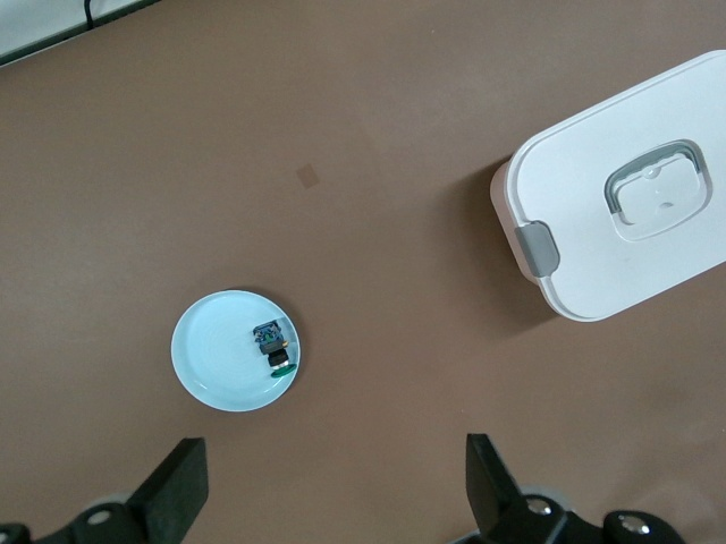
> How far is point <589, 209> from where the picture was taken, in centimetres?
50.5 cm.
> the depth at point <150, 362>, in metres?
0.651 m.
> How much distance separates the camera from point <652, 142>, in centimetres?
49.9 cm.
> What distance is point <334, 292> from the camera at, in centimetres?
65.5 cm.
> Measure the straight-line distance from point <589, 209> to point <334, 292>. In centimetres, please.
35.6 cm.
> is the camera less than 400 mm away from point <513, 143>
Nope.
